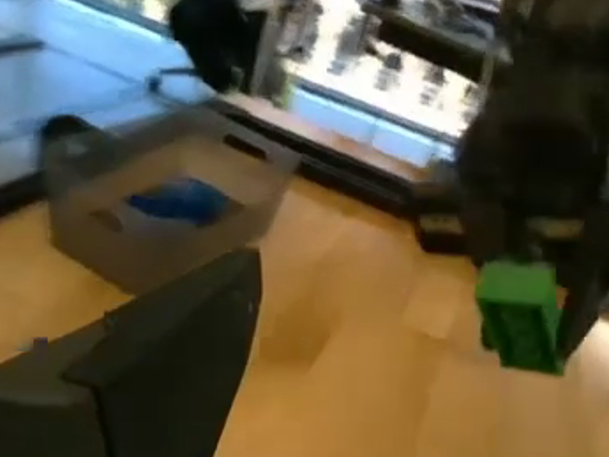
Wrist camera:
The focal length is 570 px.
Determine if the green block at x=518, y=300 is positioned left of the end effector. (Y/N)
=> N
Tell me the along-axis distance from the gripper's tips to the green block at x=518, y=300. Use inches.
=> Roughly 6 inches ahead of the tips.
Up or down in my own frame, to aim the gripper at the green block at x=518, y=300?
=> Move the gripper down.
